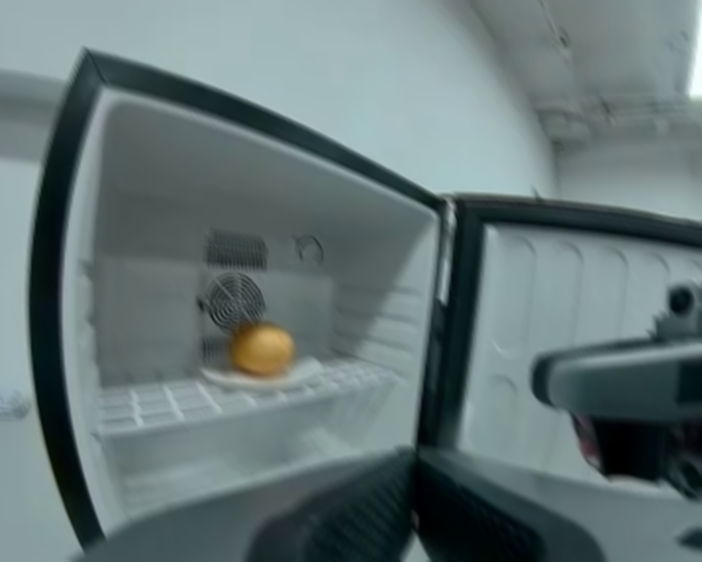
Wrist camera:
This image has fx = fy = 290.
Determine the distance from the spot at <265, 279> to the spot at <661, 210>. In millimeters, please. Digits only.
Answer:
3256
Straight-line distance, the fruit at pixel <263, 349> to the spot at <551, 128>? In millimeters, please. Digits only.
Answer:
3145
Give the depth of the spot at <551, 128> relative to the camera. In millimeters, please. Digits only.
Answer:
2245
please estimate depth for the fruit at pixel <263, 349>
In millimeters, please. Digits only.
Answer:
335
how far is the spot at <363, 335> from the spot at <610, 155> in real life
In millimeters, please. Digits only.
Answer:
3316
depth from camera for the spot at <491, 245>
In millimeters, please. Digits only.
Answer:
335
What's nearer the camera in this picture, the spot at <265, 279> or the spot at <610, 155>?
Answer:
spot at <265, 279>
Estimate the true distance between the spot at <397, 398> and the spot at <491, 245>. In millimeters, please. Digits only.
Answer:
255
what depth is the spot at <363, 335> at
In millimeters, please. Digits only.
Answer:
467
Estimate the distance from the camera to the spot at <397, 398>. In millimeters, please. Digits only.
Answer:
411
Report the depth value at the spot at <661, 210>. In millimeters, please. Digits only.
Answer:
1770
